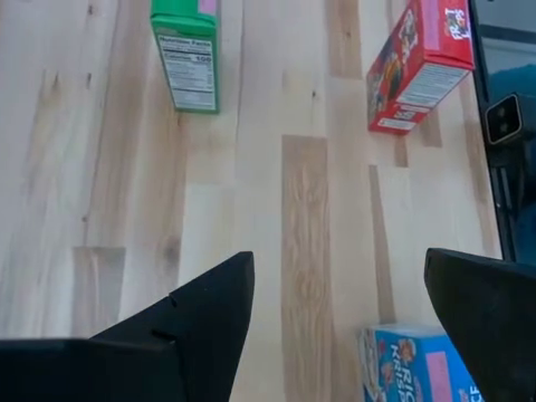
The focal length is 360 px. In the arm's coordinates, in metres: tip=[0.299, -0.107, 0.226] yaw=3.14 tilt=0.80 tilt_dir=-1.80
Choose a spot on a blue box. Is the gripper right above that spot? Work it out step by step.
Blue box: pixel (415, 372)
Spot straight below the gripper: (260, 331)
Offset right in the image ≈ 0.086 m
Offset up in the image ≈ -0.031 m
Image right, in the arm's axes = (cos(yaw), sin(yaw)) = (cos(3.14), sin(3.14)) = (-1.000, 0.002)
Image up, in the arm's axes = (-sin(yaw), cos(yaw)) = (-0.002, -1.000)
Move = offset right × image right + offset up × image up = 0.086 × (-1.000, 0.002) + (-0.031) × (-0.002, -1.000) = (-0.086, 0.031) m
Target = tip + move = (0.299, -0.107) + (-0.086, 0.031) = (0.213, -0.076) m
Distance to move = √((-0.086)² + 0.031²) = 0.091 m
Lined up (within 0.02 m)? 0.091 ≥ 0.02, so no
